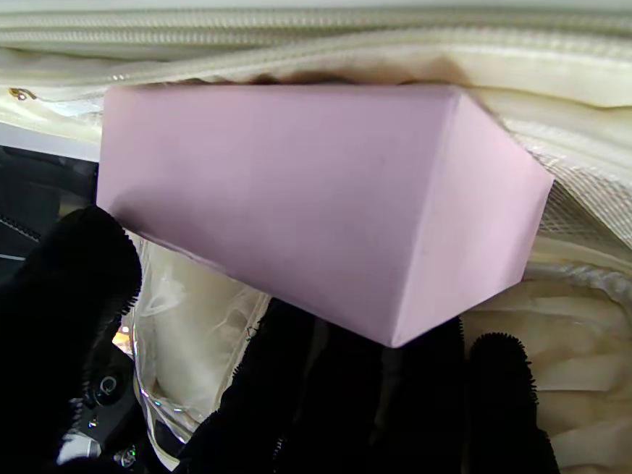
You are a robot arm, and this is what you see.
the spot at x=308, y=110 camera depth (centimeters): 6.2
the spot at x=420, y=48 or the spot at x=154, y=231 in front: spot at x=420, y=48
the plain pink box seen at x=319, y=200 distance to camera (centimeters): 6.2
the spot at x=198, y=87 depth estimate (centimeters): 7.5
est. distance the spot at x=229, y=179 to the plain pink box seen at x=319, y=200 (centimeters): 2.0
the spot at x=260, y=24 depth value (centimeters): 6.4
the spot at x=229, y=179 distance from viewpoint (centimeters): 7.2
depth to the spot at x=217, y=93 (centimeters): 7.2
